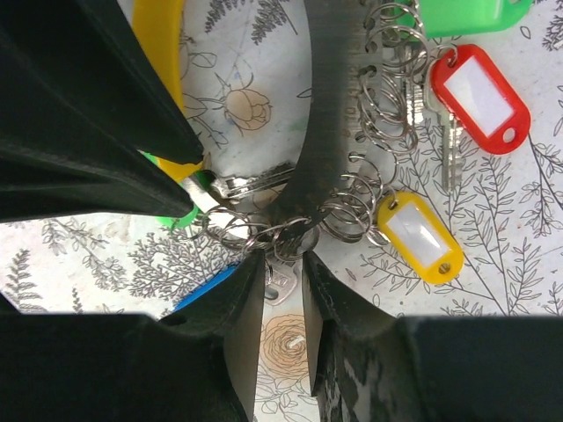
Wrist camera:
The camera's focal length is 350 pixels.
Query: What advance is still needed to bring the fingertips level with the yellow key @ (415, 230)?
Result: 0.9 cm
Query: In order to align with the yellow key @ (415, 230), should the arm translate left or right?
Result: Right
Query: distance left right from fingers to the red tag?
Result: Right by 7.4 cm
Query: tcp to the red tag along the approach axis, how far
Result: 4.0 cm
